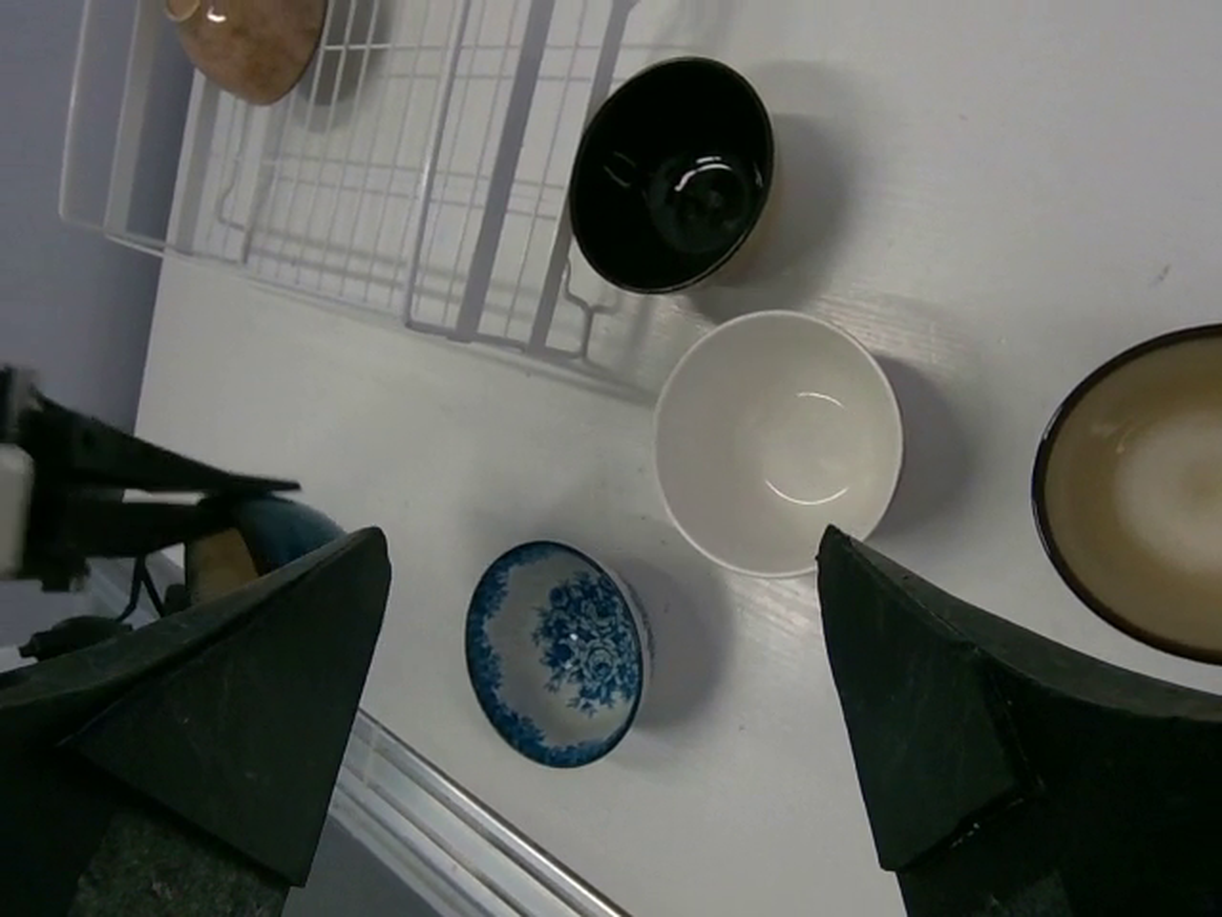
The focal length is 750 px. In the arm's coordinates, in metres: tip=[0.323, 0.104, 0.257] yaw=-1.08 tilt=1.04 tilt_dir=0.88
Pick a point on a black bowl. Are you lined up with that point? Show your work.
Black bowl: pixel (673, 170)
Where the gripper would land, going straight down: (907, 515)
Offset right in the image ≈ -0.112 m
Offset up in the image ≈ 0.183 m
Image right, in the arm's axes = (cos(yaw), sin(yaw)) = (cos(-1.08), sin(-1.08)) = (0.471, -0.882)
Image up, in the arm's axes = (-sin(yaw), cos(yaw)) = (0.882, 0.471)
Move = offset right * image right + offset up * image up = -0.112 * (0.471, -0.882) + 0.183 * (0.882, 0.471) = (0.109, 0.185) m
Target = tip + move = (0.323, 0.104) + (0.109, 0.185) = (0.432, 0.289) m
Length of the move = sqrt(0.109^2 + 0.185^2) = 0.215 m
Lined up (within 0.02 m)? 0.215 >= 0.02, so no
